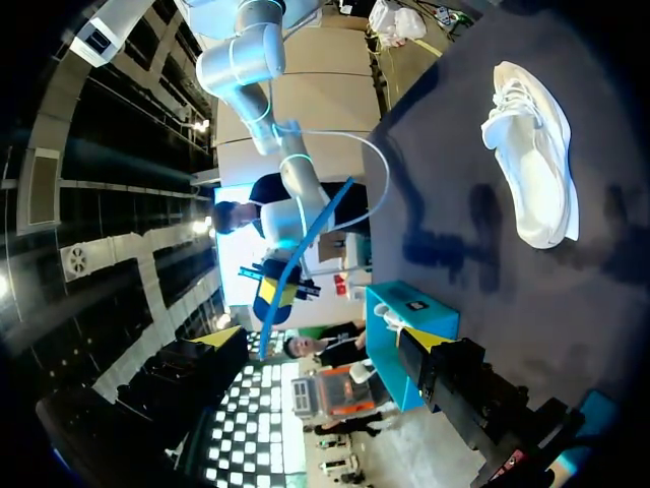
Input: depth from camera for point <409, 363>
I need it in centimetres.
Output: Around 8.5 centimetres.
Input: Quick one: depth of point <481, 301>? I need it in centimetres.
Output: I'd estimate 36.0 centimetres.
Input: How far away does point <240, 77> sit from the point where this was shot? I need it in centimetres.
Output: Maybe 30.4 centimetres.
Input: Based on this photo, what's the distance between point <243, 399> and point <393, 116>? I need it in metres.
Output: Approximately 6.678 metres.
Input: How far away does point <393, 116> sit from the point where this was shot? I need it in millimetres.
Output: Around 623 millimetres.
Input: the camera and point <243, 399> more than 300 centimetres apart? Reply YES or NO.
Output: YES
